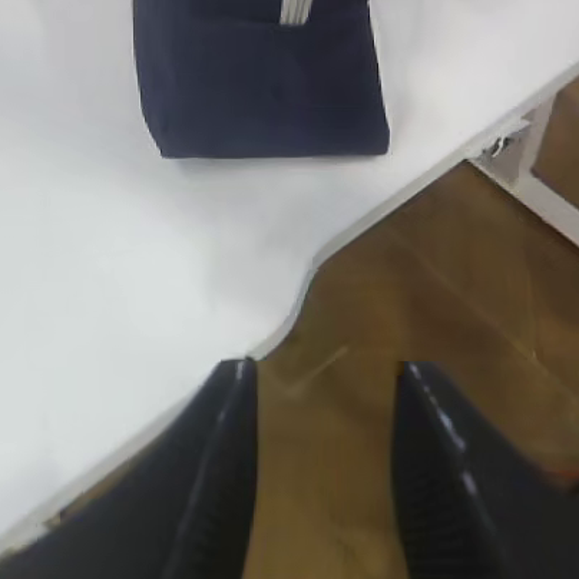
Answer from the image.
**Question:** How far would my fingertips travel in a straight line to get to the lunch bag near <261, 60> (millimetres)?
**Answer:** 299 mm.

